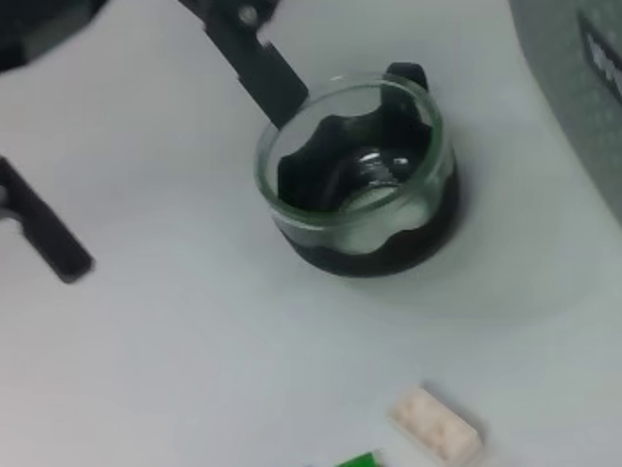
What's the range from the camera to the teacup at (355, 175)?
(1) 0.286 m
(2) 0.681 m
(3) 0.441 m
(3)
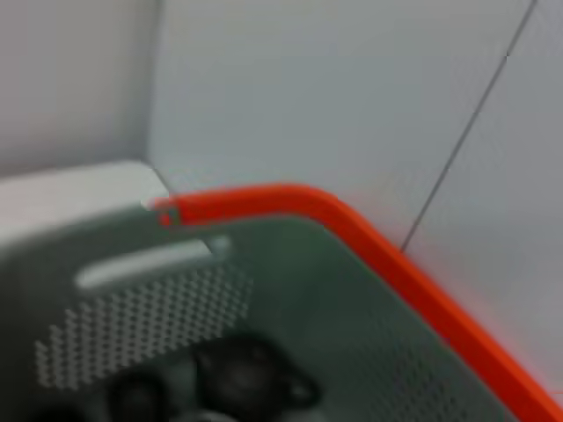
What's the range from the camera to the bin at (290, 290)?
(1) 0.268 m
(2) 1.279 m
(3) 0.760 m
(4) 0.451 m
(4)
